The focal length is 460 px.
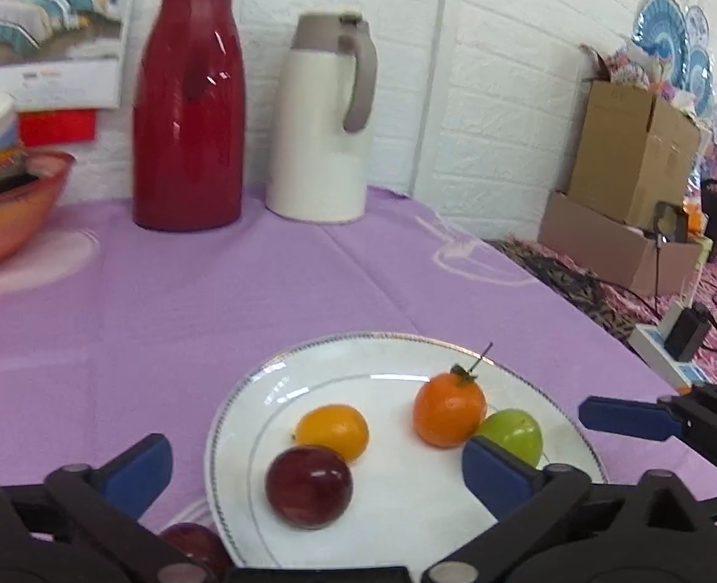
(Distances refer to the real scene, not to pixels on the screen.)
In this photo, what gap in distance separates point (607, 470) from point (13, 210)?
0.503 metres

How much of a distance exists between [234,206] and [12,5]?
1.280ft

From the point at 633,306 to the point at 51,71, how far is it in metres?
0.909

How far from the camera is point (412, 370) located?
0.279 metres

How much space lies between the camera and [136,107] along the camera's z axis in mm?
429

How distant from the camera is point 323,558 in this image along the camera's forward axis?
170 millimetres

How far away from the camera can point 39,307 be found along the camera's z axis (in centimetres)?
30.6

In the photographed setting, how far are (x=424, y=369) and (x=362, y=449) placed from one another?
0.081 m

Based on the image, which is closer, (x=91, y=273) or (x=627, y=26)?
(x=91, y=273)

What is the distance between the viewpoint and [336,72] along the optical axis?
470mm

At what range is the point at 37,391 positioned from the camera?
9.04 inches

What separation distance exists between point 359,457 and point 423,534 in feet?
0.175

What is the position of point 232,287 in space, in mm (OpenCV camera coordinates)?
(-106, -4, 379)

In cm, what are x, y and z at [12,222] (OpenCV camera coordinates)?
(-30.7, -7.1, 32.5)

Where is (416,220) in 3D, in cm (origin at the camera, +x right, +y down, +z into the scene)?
(7.6, -9.2, 59.2)

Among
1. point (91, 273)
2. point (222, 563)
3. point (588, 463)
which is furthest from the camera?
point (91, 273)

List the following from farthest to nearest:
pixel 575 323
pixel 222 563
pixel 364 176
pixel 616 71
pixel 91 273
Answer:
pixel 616 71, pixel 364 176, pixel 575 323, pixel 91 273, pixel 222 563

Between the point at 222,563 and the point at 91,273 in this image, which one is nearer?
the point at 222,563

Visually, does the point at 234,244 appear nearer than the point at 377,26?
Yes

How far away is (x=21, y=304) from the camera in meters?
0.306

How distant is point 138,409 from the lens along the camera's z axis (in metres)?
0.236

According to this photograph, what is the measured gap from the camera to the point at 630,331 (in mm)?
604

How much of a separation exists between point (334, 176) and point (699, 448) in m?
0.458
